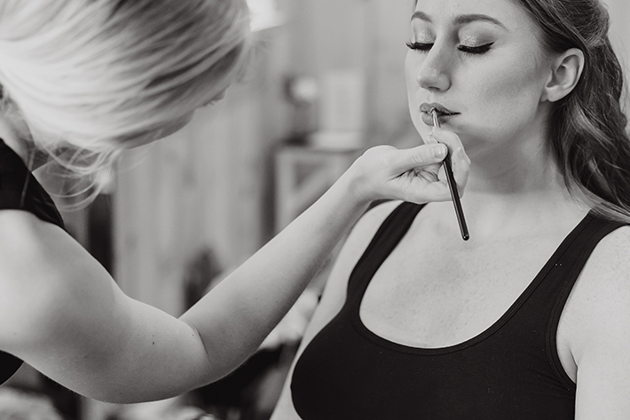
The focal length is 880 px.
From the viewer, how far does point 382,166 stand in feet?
3.63

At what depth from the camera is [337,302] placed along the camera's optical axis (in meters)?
1.40

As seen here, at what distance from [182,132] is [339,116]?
3.67 feet

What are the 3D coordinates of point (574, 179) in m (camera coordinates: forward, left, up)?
(1.28, -0.37, 0.04)

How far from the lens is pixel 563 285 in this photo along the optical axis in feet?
3.72

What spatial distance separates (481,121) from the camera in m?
1.24

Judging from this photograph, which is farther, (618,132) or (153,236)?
(153,236)

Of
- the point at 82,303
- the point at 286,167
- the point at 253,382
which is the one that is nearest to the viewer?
the point at 82,303

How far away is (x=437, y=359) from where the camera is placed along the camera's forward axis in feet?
3.84

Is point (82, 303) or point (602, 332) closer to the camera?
point (82, 303)

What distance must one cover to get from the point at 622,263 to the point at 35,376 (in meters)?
1.92

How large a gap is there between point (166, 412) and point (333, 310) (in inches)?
71.7

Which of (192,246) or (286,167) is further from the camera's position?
(286,167)

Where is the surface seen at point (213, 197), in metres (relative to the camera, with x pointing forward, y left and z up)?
(3.59, 0.41, 0.05)

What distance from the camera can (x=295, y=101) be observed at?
417cm

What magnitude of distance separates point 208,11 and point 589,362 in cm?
62

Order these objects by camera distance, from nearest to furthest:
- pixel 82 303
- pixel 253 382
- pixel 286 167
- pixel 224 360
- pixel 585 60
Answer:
pixel 82 303 → pixel 224 360 → pixel 585 60 → pixel 253 382 → pixel 286 167

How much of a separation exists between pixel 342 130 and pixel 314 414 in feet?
9.61

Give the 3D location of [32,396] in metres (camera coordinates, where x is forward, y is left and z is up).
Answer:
(2.58, 0.84, -0.55)

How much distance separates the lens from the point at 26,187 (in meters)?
0.80

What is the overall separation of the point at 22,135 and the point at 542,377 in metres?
0.68

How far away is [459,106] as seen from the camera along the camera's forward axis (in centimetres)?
124

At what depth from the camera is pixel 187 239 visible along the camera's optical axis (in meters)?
3.38
